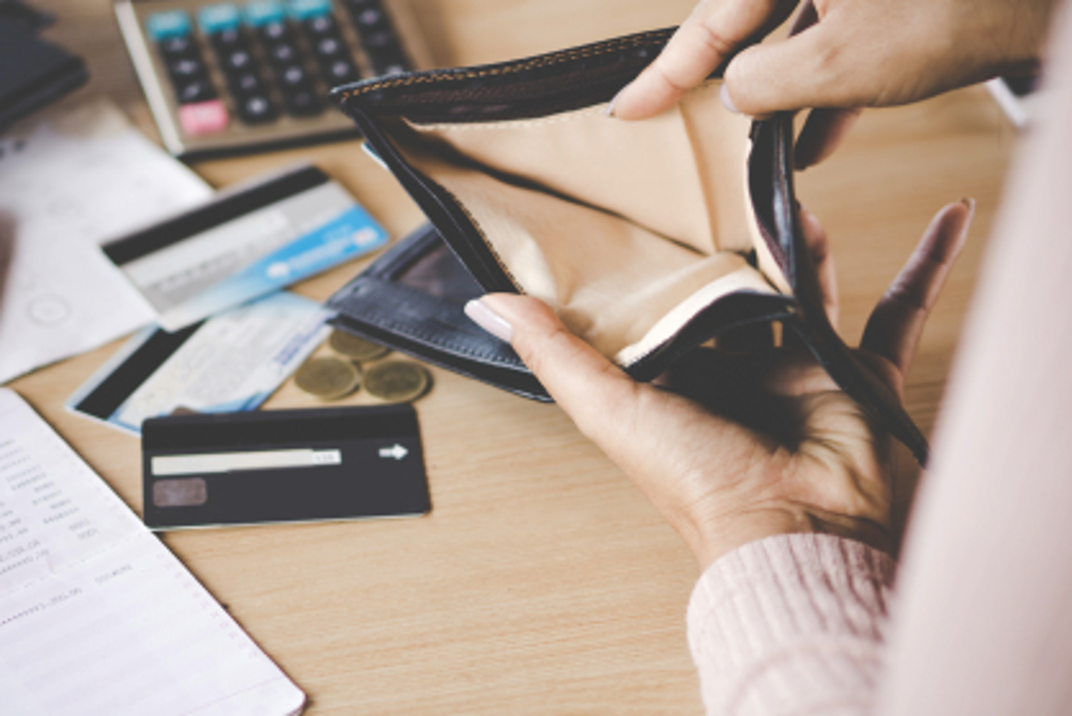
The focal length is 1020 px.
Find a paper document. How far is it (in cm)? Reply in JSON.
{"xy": [55, 237], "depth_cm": 35.9}
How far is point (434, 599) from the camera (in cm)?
27.2
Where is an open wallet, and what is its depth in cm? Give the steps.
Position in the image: (588, 221)
Edge pixels: (337, 98), (916, 427)
Size in the image = sqrt((916 - 337)^2 + (427 - 98)^2) = 666 px
Actual size ≈ 18.9 cm
Distance from the camera = focal length * actual size / size in the image = 1020 * 18.9 / 666 = 28.9 cm
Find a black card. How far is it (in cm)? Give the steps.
Position in the image: (283, 468)
Edge pixels: (144, 473), (421, 460)
Size in the image = sqrt((421 - 144)^2 + (473 - 460)^2) = 277 px
Actual size ≈ 8.0 cm
Distance from the camera = focal length * actual size / size in the image = 1020 * 8.0 / 277 = 29.5 cm
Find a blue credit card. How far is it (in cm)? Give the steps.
Position in the image: (244, 245)
Edge pixels: (129, 281), (365, 211)
Size in the image = sqrt((365 - 129)^2 + (281 - 211)^2) = 246 px
Actual size ≈ 8.6 cm
Distance from the camera = focal length * actual size / size in the image = 1020 * 8.6 / 246 = 35.7 cm
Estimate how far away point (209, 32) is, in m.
0.412
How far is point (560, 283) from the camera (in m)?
0.284
